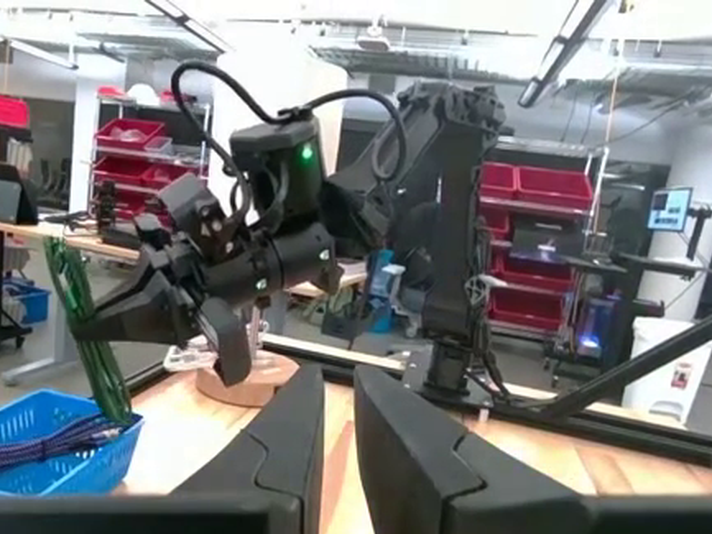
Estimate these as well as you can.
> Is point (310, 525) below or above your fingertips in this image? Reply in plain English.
In the image, point (310, 525) is below the fingertips.
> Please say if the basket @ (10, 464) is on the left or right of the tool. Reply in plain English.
For the basket @ (10, 464), it's left.
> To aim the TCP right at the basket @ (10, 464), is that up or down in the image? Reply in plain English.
Down, in the camera frame.
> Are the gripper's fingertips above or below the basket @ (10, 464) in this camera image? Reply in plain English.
The gripper's fingertips appear above the basket @ (10, 464) in the camera image.
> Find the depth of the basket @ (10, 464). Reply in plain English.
The basket @ (10, 464) sits about 0.400 m away.
